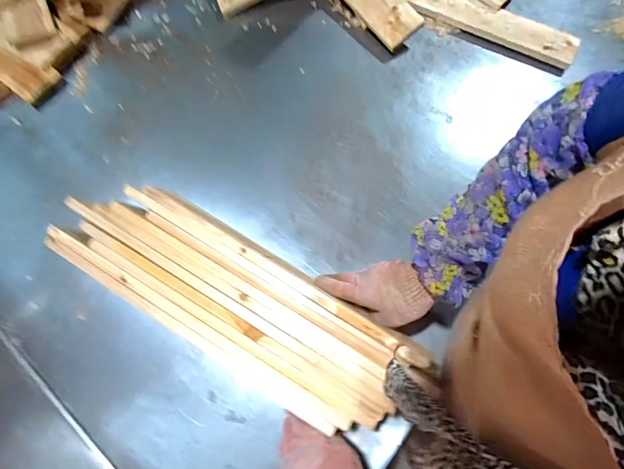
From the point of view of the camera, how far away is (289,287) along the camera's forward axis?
513 millimetres

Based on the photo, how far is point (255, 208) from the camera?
63.7cm

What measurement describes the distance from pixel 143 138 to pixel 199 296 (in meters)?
0.35

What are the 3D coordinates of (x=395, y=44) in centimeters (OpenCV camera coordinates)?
(16.7, -37.8, 73.3)

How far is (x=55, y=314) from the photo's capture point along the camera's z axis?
56.8cm

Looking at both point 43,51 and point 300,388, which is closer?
point 300,388

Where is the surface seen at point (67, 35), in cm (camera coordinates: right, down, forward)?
(-45.8, -37.3, 69.1)

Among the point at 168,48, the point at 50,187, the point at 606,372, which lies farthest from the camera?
the point at 168,48

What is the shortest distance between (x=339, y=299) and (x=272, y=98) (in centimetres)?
41.7

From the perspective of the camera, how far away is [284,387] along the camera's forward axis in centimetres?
46.9

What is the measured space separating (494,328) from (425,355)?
0.743 feet

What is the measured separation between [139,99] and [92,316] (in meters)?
0.41

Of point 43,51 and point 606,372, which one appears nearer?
point 606,372

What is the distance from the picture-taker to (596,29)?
72.9cm

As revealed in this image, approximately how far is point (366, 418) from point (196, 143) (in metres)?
0.53

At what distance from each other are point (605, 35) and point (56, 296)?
1102 millimetres

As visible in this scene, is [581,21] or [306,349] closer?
[306,349]

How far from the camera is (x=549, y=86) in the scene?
70.0 centimetres

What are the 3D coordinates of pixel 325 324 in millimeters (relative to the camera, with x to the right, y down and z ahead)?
(18, 121, 499)

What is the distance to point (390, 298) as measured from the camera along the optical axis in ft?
1.53

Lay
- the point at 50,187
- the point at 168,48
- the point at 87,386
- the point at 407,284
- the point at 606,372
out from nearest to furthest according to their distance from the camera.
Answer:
the point at 606,372 → the point at 407,284 → the point at 87,386 → the point at 50,187 → the point at 168,48

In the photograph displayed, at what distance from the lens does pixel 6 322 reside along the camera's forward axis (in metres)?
0.56

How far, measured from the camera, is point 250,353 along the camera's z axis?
482mm
